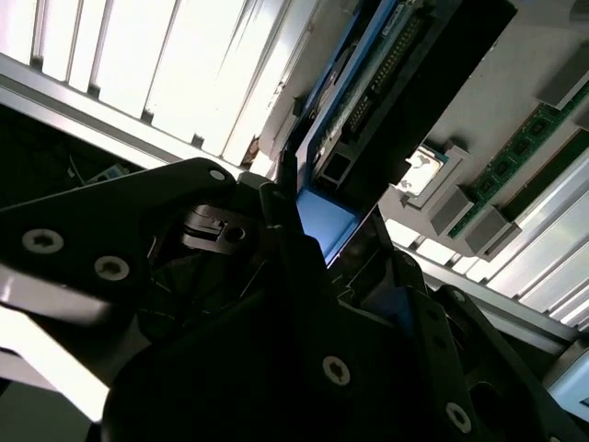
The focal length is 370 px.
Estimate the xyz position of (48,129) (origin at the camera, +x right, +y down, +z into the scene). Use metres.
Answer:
(-0.773, -0.284, 1.136)

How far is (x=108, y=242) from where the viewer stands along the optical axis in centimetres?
7.1

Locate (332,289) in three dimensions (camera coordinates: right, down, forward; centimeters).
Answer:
(0.9, 1.6, 8.5)

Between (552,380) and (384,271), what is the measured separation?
36.2 cm

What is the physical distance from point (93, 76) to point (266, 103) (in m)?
0.12

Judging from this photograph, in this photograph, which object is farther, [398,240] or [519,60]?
[398,240]

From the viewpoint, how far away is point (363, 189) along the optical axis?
4.58 inches

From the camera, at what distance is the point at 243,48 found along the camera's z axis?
9.42 inches

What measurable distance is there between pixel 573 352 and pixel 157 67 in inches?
17.51

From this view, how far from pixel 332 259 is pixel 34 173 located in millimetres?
1406

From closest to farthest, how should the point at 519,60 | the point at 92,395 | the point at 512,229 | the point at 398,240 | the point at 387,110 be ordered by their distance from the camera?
the point at 92,395 < the point at 387,110 < the point at 519,60 < the point at 512,229 < the point at 398,240

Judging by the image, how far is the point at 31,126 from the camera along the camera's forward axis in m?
1.13

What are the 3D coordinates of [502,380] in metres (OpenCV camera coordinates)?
(0.054, 0.042, 0.093)

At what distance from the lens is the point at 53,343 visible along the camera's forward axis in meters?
0.06

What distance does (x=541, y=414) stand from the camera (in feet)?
0.27

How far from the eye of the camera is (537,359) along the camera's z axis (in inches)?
15.23

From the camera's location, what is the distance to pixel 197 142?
0.28 metres

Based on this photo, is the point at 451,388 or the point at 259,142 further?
the point at 259,142

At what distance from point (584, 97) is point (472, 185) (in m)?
0.08

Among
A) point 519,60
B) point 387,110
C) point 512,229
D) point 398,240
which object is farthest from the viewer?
point 398,240

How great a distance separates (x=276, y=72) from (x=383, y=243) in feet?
0.54

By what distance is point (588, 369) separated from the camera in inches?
13.33

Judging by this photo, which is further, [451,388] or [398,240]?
[398,240]
